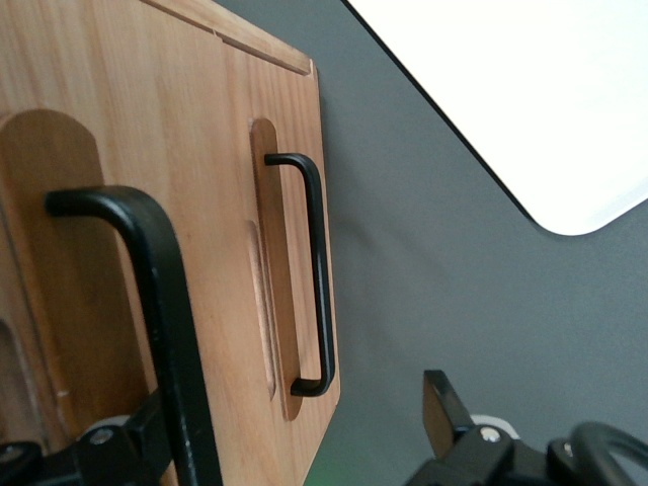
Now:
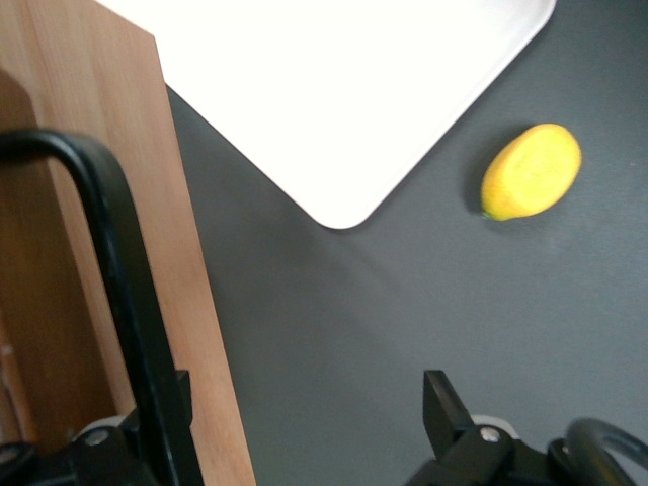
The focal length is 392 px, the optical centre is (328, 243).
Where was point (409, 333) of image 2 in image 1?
[611, 359]
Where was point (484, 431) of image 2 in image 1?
on the gripper
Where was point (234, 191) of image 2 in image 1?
[438, 175]
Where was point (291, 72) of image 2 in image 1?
[544, 45]
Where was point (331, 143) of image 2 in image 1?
[575, 135]
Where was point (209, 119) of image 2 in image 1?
[427, 91]
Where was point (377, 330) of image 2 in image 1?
[572, 348]
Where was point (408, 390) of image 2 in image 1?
[592, 416]
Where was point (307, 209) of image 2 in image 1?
[524, 207]
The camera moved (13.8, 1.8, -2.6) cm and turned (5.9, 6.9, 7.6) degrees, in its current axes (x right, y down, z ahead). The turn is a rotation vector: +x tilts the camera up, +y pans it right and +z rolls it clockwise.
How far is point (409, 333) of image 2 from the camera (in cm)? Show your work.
Match in image 1: (611, 359)
Lens distortion: small
Corrected for the turn = (611, 359) rotated by (-5.9, -6.9, -7.6) degrees = (566, 359)
Parallax in x = 566 - 409 = 157 px
Pixels from centre = 566 - 328 = 238 px
Depth = (focal length · move right - pixels from centre · move ahead) / parallax = (392 · 13.8 - 238 · (-2.6)) / 157 = (5409.6 - (-618.8)) / 157 = 6028.4 / 157 = 38.4 cm
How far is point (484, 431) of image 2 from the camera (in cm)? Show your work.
Match in image 1: it moves with the camera, so can't triangulate
Estimated depth ≈ 9.6 cm
